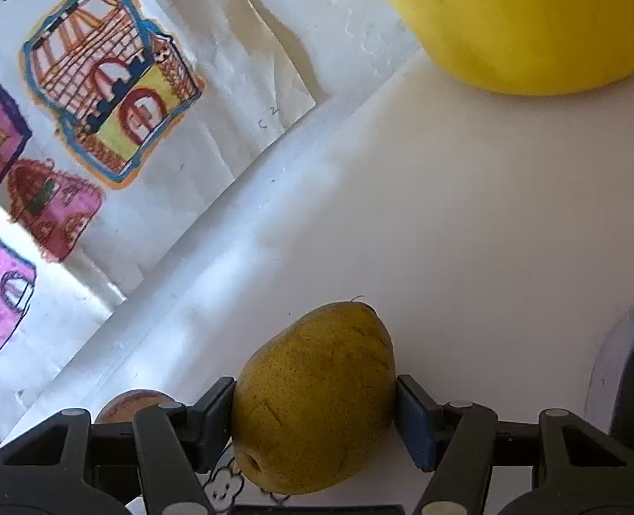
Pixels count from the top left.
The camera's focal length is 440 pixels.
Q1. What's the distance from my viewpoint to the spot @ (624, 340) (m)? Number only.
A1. 0.120

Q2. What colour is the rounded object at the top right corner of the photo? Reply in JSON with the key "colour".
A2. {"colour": "yellow"}

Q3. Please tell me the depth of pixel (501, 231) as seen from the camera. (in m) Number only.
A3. 0.185

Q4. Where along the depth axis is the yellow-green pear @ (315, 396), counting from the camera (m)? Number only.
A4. 0.111

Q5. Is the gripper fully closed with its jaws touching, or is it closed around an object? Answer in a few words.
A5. Closed around an object

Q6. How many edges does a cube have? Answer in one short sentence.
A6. A cube has 12 edges.

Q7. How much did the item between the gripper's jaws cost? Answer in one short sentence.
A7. I can't tell its price from the photo.

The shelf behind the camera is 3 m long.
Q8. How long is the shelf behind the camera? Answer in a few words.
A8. 3 m

